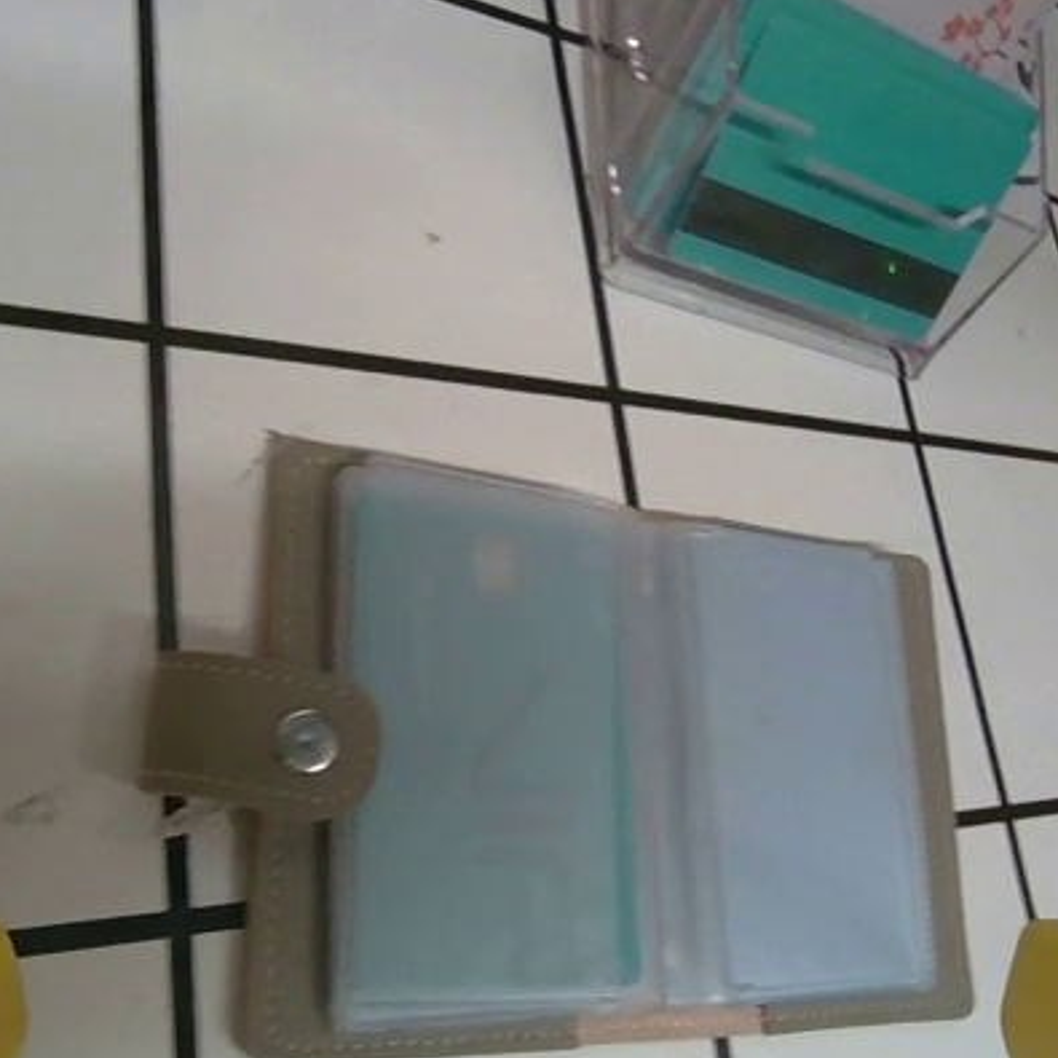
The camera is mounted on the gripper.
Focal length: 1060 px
| object width the card holder located at (x=606, y=783) (meters) | 0.100 |
